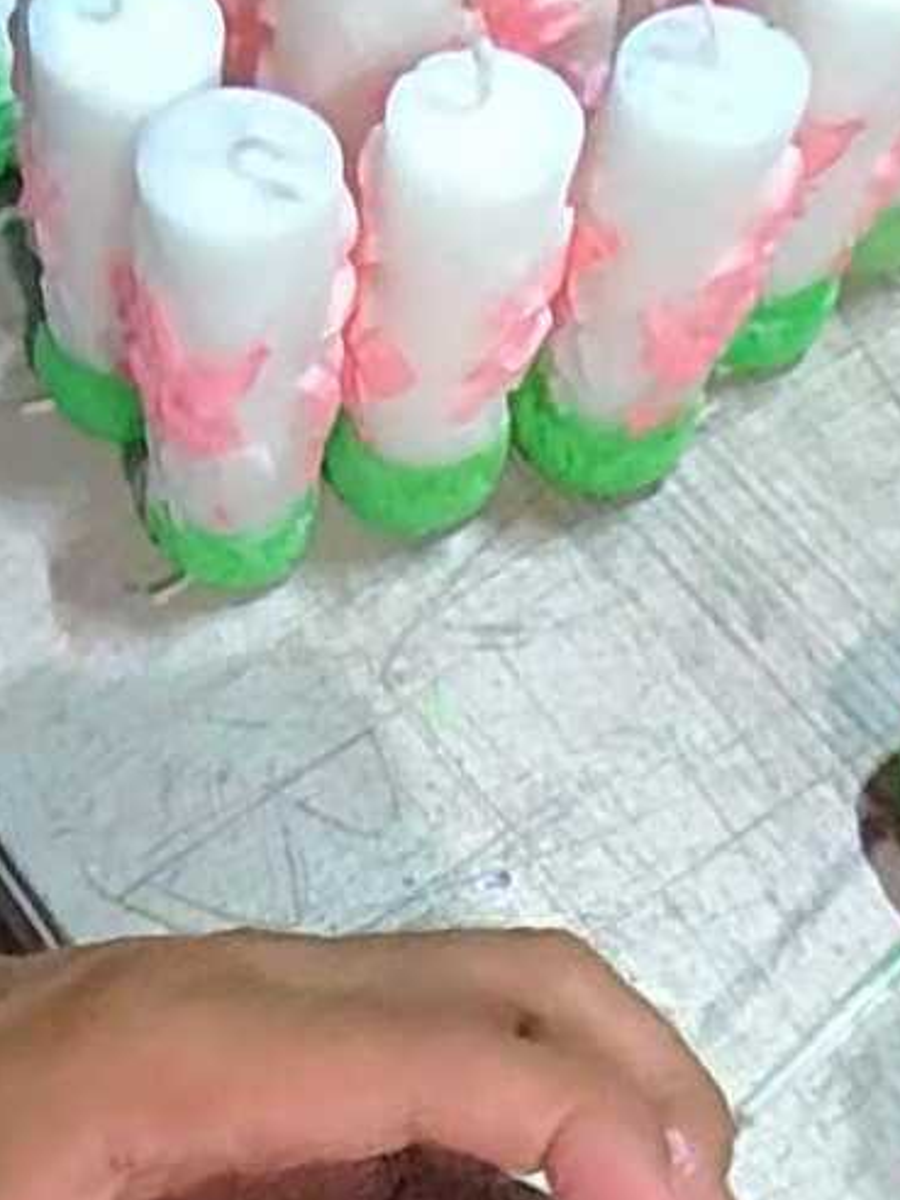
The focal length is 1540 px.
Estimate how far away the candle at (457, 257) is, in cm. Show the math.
Opposite edges: (485, 40), (423, 535)
Physical span ≈ 10.4 cm
Span in the image = √((485 - 423)² + (535 - 40)²) = 499 px
Distance = focal length × physical span / span in the image = 1540 × 10.4 / 499 = 32.1 cm
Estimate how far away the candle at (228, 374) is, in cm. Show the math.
Opposite edges: (240, 89), (240, 591)
Physical span ≈ 10.3 cm
Span in the image = 591 - 89 = 502 px
Distance = focal length × physical span / span in the image = 1540 × 10.3 / 502 = 31.6 cm
